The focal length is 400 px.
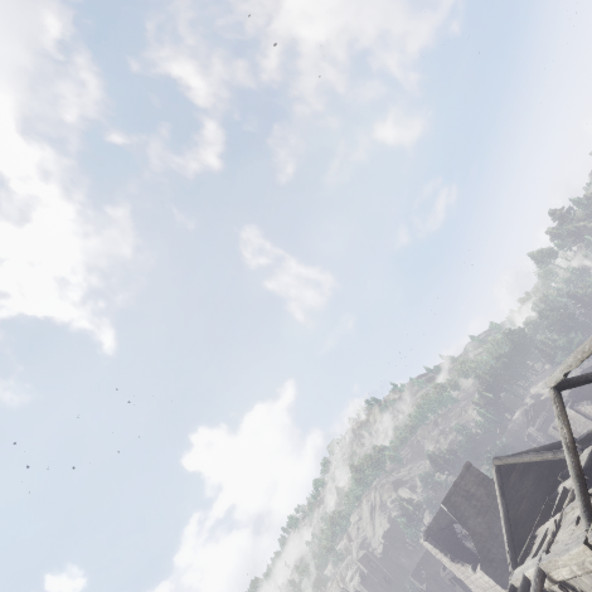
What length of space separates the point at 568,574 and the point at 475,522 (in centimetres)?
1604

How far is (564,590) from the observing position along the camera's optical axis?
1579 cm

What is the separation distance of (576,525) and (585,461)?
17.1 feet

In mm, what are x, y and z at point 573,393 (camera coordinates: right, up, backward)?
(33808, -11686, -47315)

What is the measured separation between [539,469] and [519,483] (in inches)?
60.7

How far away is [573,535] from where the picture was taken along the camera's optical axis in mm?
14842

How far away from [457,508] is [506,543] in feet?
32.3

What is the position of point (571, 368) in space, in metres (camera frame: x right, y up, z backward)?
(10.49, -2.71, -14.79)

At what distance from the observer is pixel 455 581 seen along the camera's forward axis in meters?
43.5

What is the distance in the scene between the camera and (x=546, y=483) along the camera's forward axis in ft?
73.7

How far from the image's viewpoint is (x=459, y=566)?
30.4 m

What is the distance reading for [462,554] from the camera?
3279cm

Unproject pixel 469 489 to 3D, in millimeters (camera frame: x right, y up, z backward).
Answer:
(13562, -14822, -30806)

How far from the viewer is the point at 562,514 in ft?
57.5

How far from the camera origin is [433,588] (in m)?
67.3

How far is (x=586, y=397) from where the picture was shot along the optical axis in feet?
155

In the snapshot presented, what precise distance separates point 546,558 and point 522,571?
3496 mm
